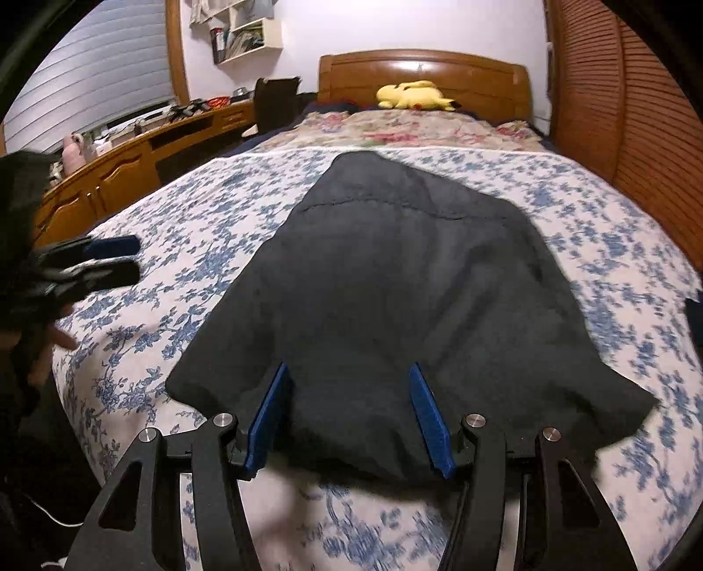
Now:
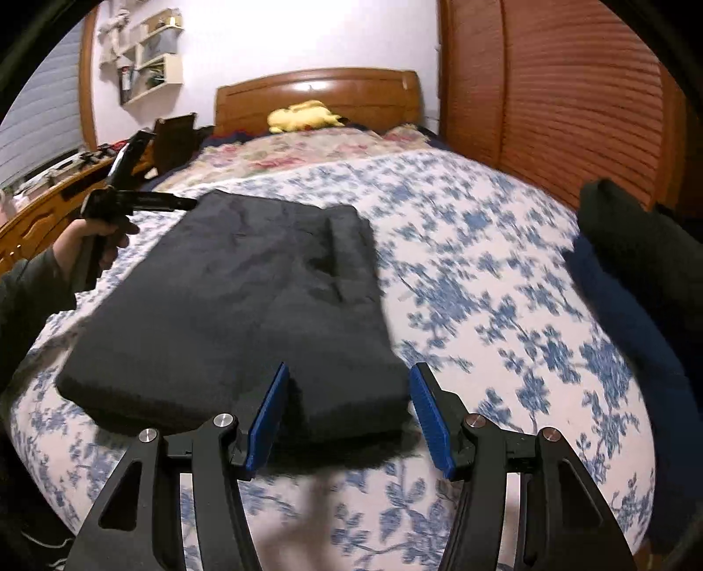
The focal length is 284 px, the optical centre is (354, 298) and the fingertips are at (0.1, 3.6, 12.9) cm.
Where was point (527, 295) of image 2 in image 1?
[661, 336]
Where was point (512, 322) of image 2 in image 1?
[651, 362]
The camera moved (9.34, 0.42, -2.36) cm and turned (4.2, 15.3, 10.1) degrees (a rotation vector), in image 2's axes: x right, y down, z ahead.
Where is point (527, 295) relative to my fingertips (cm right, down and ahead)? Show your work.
Same point in image 1: (661, 336)
Lens distortion: too large to triangulate
Depth: about 25.8 cm
Right of the camera: about 18.3 cm
Down from the camera: about -0.3 cm
Offset = (right, down, depth) - fingertips = (18.3, -0.3, 25.8) - (0.1, 3.6, 12.9) = (18.2, -3.9, 12.9) cm
Between the fingers? no
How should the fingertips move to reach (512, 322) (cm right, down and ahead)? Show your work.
Same point in image 1: (651, 362)
Lens distortion: too large to triangulate
Depth: about 23.0 cm
Right of the camera: about 14.4 cm
Down from the camera: about 2.2 cm
Offset = (right, down, depth) - fingertips = (14.4, 2.2, 23.0) - (0.1, 3.6, 12.9) = (14.3, -1.4, 10.1) cm
Between the fingers? no
